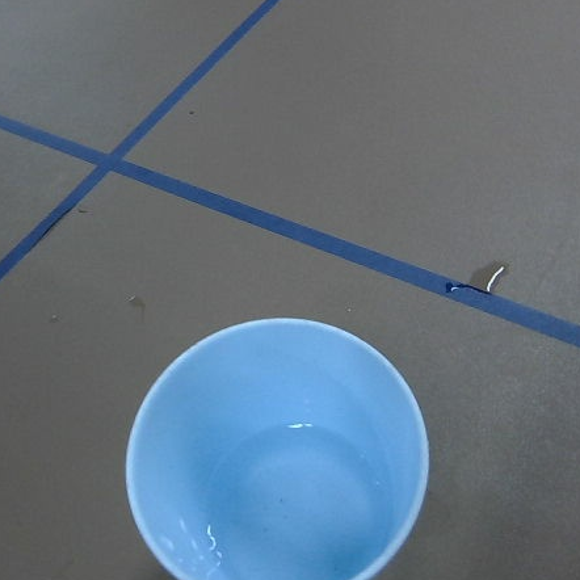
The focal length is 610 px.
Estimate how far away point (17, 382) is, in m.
0.280
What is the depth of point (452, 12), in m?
0.387
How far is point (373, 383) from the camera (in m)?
0.174
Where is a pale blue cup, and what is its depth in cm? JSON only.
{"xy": [276, 453], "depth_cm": 22.5}
